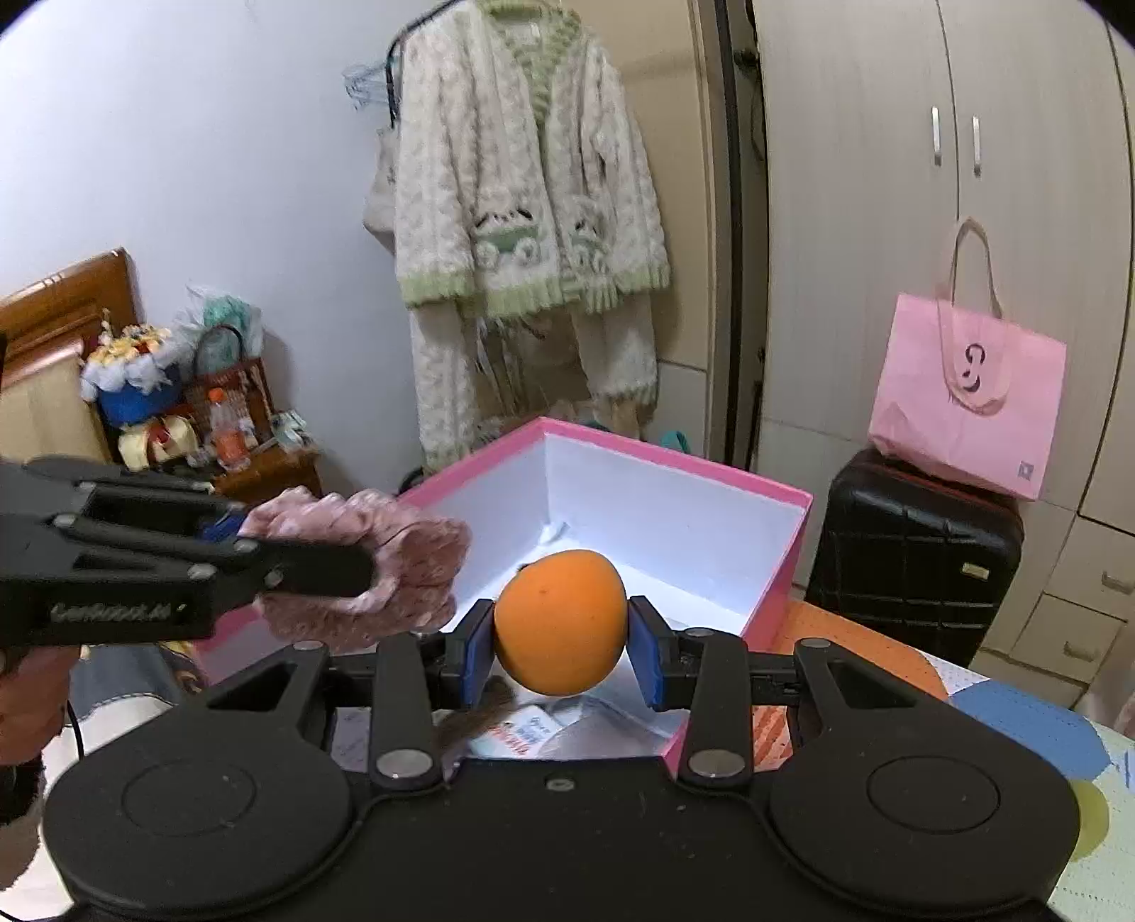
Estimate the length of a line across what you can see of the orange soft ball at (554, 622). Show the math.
Actual size ≈ 3.3 cm
Edges: (494, 622), (626, 622)
Size in the image = 626 - 494 = 132 px
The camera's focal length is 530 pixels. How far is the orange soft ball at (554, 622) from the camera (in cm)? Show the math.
Distance from the camera = focal length × actual size / size in the image = 530 × 3.3 / 132 = 13.2 cm
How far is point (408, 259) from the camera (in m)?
0.797
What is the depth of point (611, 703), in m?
0.243
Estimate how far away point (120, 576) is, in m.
0.097
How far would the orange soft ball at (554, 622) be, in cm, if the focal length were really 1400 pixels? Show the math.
Distance from the camera = focal length × actual size / size in the image = 1400 × 3.3 / 132 = 35.0 cm
